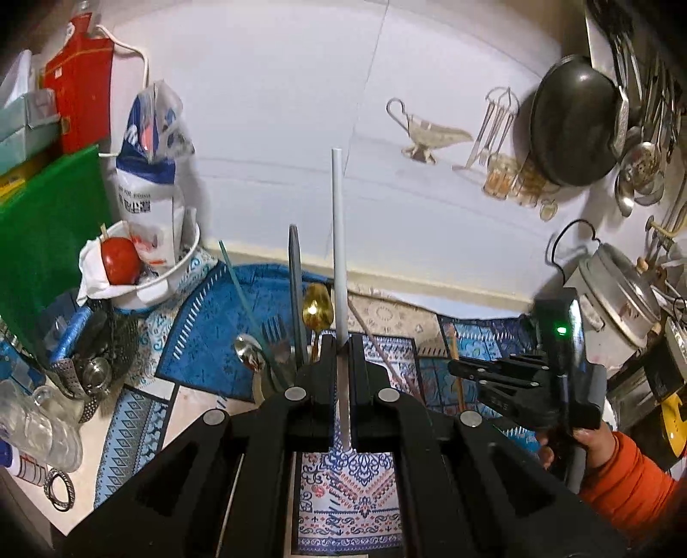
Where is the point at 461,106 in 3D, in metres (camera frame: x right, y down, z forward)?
(0.163, -0.236, 0.284)

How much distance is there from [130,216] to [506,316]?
2.306 feet

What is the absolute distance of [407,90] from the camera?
277 millimetres

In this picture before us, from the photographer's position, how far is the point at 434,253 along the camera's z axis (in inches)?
17.96

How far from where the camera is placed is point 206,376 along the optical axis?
0.993ft

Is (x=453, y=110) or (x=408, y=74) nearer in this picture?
(x=408, y=74)

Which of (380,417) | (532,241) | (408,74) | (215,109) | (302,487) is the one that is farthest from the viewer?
(532,241)

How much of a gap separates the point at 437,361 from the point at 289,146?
40.7 centimetres

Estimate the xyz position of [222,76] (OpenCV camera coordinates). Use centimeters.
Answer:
(-16.5, -27.3, 25.3)

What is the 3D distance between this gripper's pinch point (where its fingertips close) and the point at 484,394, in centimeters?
14.6

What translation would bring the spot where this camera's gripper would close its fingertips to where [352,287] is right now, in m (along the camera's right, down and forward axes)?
(0.015, -0.016, 0.327)

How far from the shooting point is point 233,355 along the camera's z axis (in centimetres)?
33.9

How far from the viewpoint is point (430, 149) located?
333mm

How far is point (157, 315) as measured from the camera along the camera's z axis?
1.031ft

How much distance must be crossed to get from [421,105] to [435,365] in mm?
394

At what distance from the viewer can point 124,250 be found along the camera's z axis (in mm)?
261

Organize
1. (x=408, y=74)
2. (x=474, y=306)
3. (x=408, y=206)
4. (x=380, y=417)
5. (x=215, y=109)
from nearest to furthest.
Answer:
(x=380, y=417), (x=408, y=74), (x=215, y=109), (x=408, y=206), (x=474, y=306)

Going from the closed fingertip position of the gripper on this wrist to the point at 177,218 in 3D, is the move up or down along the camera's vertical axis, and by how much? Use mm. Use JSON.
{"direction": "up", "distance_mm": 108}

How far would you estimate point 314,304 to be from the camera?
0.256 m

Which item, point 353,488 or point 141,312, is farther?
point 141,312

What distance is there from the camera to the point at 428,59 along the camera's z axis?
0.242m

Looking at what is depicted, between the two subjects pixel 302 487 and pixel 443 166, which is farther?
pixel 443 166

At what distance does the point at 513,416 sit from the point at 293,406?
184 millimetres

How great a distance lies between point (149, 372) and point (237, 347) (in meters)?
0.185

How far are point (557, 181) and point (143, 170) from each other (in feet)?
1.935

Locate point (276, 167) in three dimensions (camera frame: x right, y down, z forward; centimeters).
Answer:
(-9.9, -16.0, 35.4)

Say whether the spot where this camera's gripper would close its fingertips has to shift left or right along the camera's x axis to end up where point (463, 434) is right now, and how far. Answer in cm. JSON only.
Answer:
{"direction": "right", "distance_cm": 3.4}
